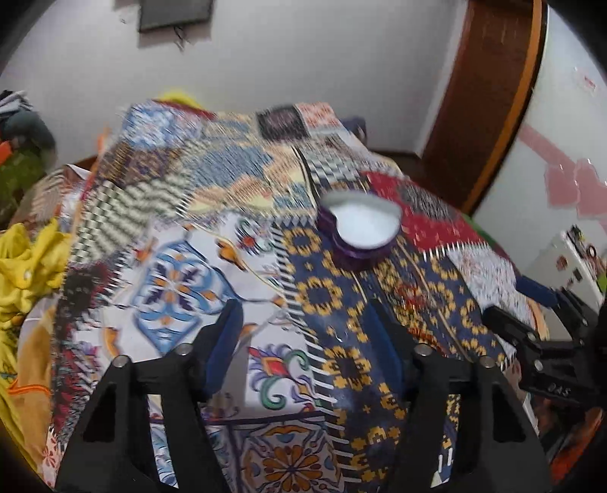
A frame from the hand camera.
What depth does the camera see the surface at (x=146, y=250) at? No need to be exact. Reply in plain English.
Maybe 18 centimetres.
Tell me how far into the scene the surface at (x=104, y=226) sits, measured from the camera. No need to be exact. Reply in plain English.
Estimated at 28 centimetres.
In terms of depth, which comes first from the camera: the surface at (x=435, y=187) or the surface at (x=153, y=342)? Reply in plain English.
Pretty sure it's the surface at (x=153, y=342).
